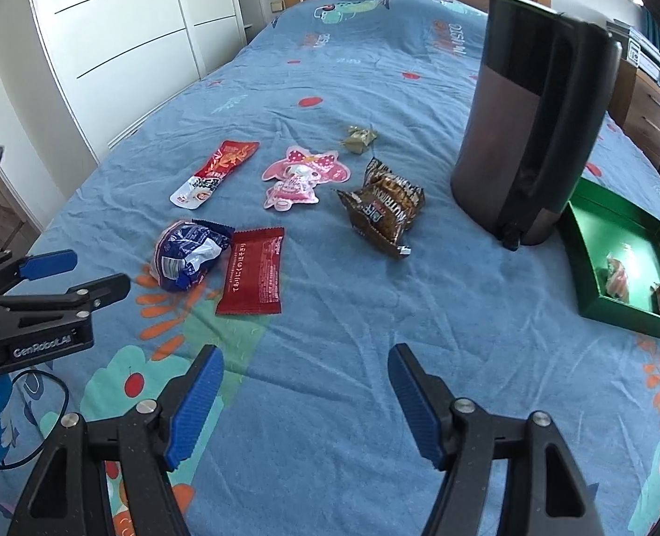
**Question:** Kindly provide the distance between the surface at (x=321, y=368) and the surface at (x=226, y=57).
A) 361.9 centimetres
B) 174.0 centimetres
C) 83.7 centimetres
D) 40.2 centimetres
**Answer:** B

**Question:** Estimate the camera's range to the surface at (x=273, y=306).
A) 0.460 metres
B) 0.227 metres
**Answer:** B

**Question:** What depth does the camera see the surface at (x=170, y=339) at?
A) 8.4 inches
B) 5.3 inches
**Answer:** A

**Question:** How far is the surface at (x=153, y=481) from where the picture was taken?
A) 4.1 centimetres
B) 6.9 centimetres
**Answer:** A

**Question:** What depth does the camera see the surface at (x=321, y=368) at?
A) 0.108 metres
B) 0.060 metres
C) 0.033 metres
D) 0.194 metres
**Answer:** D

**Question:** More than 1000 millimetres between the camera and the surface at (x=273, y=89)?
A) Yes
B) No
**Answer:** B

